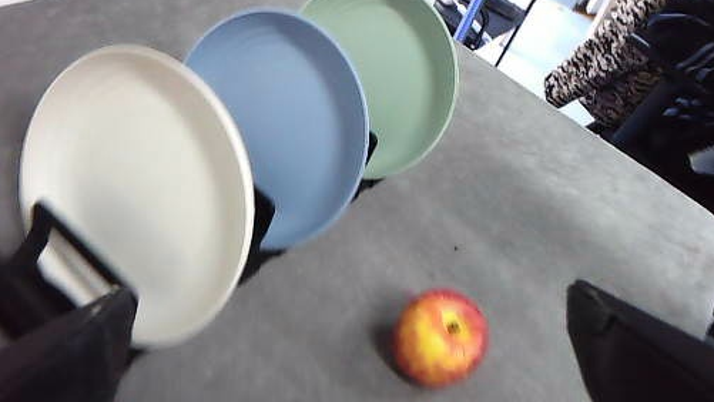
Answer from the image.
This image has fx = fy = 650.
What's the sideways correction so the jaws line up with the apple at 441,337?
My estimate is 7.0 centimetres to the right.
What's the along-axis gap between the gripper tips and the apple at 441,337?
It's 31.1 centimetres.
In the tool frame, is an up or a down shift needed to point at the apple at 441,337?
Shift down.
